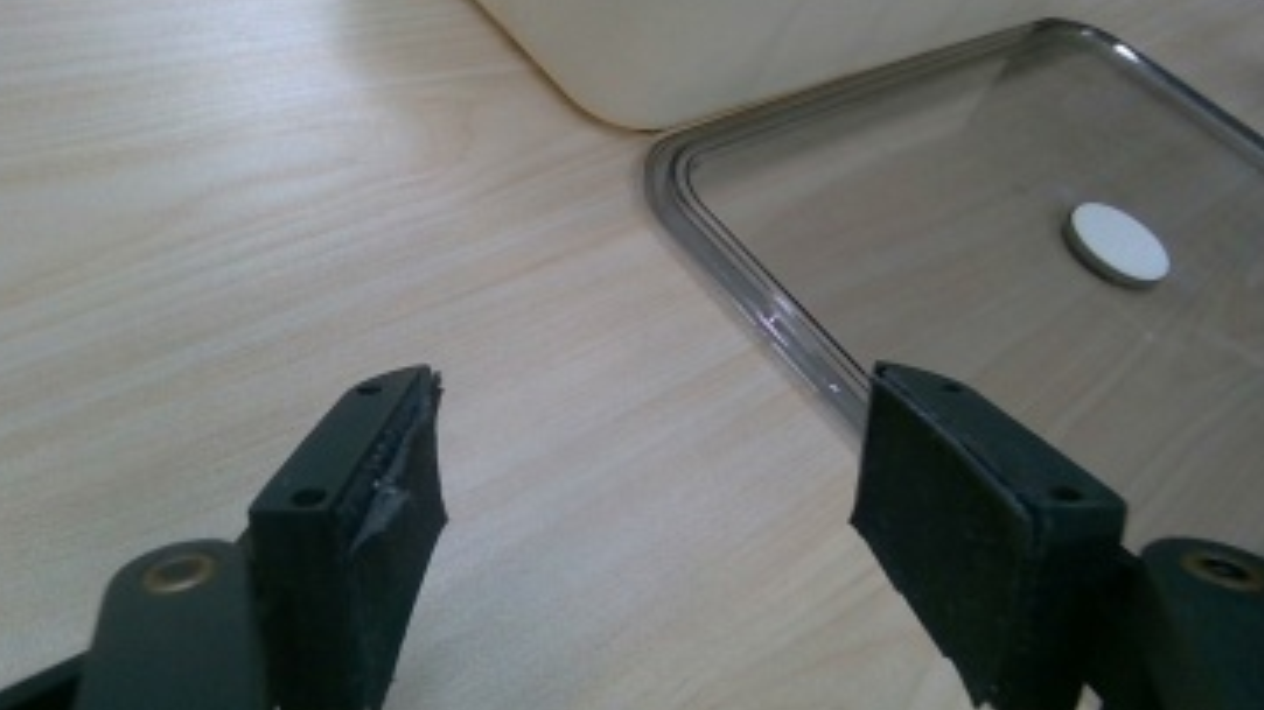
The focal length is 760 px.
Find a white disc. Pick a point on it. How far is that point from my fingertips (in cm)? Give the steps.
Where the fingertips would meet: pixel (646, 414), depth ≈ 11.2 cm
White disc: pixel (1115, 246), depth ≈ 25.4 cm
Ahead = object depth - fingertip depth = 25.4 - 11.2 = 14.2 cm
Right of the fingertips ≈ 17.2 cm
Down from the fingertips ≈ -4.8 cm
Total distance = √(ahead² + right² + down²) = √(14.2² + 17.2² + (-4.8)²) = 22.8 cm
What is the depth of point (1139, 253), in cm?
25.6
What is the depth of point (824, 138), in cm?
25.8
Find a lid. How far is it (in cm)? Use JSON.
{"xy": [870, 204], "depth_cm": 24.3}
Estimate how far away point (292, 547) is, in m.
0.067
